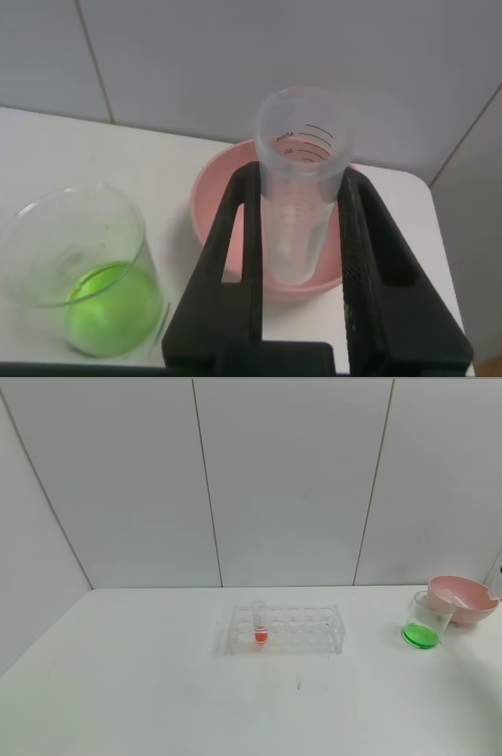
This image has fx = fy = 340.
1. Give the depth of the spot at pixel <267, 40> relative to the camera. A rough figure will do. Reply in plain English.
The picture puts the spot at pixel <267, 40> at a depth of 315 mm.
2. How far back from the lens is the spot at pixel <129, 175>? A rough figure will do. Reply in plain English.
The camera is separated from the spot at pixel <129, 175> by 370 mm.
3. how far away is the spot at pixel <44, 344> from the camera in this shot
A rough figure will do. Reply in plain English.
Relative to the camera, the spot at pixel <44, 344> sits at a depth of 256 mm.
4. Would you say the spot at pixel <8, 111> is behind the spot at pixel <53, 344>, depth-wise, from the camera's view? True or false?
True
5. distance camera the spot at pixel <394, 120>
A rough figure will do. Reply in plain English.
The spot at pixel <394, 120> lies at roughly 359 mm from the camera.
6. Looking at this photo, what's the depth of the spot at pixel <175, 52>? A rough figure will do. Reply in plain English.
By my estimate, the spot at pixel <175, 52> is 339 mm from the camera.
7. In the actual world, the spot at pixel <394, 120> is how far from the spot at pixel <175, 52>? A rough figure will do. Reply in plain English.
The real-world distance between the spot at pixel <394, 120> and the spot at pixel <175, 52> is approximately 239 mm.
